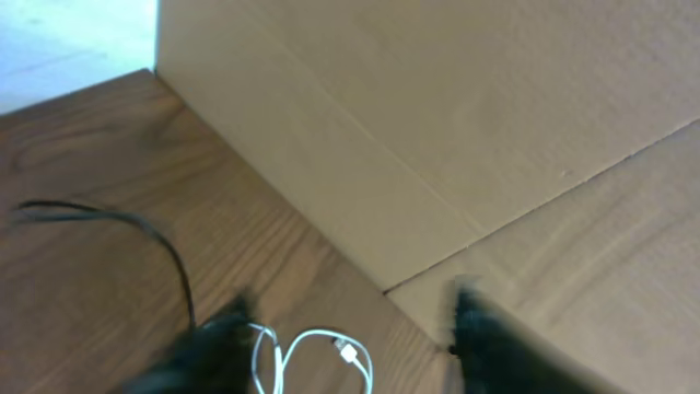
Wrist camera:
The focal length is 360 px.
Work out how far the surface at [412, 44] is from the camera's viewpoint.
10.2 in.
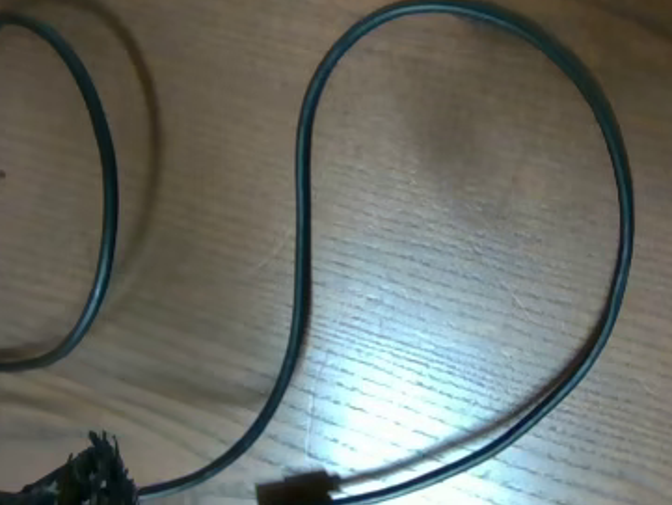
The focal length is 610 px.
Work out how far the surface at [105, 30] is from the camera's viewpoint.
9.3 in.
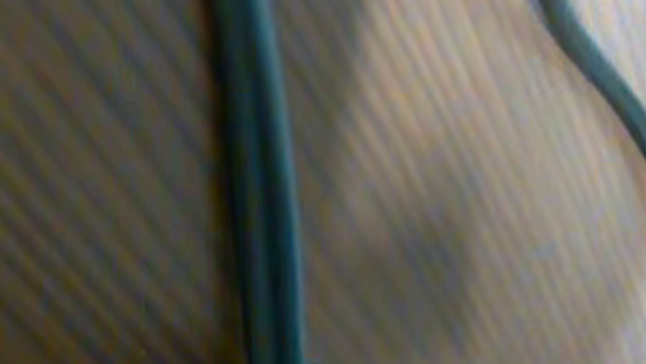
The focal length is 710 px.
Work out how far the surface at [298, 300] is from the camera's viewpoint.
3.8 in.
